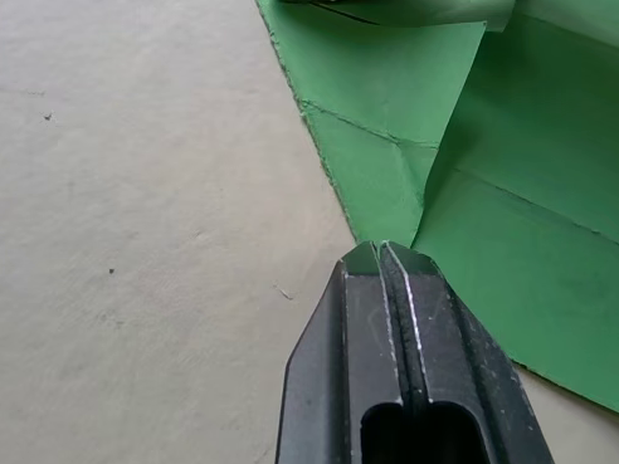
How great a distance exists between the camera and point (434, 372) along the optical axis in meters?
0.061

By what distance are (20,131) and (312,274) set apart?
0.071 m

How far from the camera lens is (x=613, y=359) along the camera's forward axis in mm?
103

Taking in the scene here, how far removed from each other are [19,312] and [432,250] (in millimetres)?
83

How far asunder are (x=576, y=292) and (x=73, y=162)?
0.116 metres

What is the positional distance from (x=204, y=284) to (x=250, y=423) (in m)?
0.029

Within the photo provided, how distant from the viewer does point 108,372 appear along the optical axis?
93 mm

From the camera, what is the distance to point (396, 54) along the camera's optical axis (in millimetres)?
139

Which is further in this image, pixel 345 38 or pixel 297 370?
pixel 345 38

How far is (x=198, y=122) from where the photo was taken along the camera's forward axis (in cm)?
11.9

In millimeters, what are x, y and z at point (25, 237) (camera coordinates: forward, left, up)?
(101, 56, -1)

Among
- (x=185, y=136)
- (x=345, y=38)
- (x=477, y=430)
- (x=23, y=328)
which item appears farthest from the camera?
(x=345, y=38)

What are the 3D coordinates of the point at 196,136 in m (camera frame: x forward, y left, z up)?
(0.118, 0.026, 0.022)

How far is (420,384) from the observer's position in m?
0.060

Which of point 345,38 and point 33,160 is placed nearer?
point 33,160

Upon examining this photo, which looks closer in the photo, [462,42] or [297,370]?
[297,370]

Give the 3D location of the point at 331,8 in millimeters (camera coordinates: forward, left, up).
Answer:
(142, -6, 65)

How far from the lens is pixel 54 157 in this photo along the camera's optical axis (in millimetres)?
110

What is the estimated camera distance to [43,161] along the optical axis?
109 mm

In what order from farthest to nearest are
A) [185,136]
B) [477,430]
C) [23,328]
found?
[185,136] > [23,328] > [477,430]

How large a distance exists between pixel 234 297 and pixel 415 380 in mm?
51

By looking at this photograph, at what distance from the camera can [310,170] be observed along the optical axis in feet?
0.389
